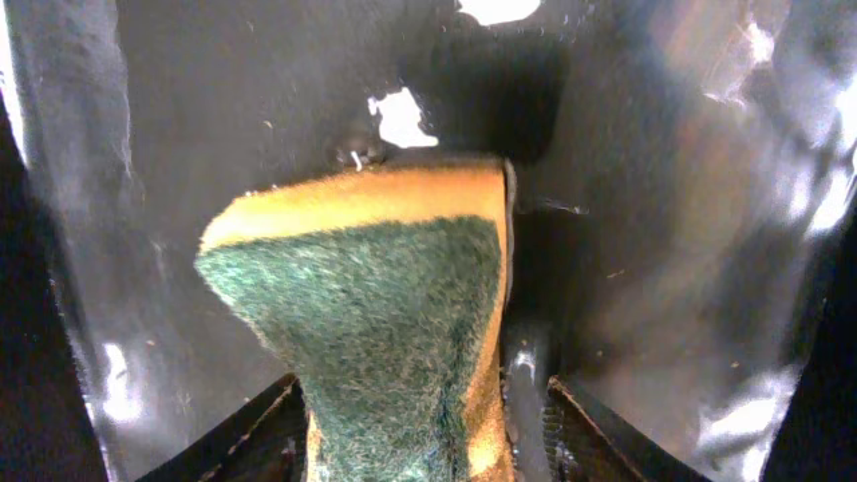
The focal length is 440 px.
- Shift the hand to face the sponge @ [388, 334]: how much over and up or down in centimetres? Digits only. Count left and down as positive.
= (0.6, -2.4)
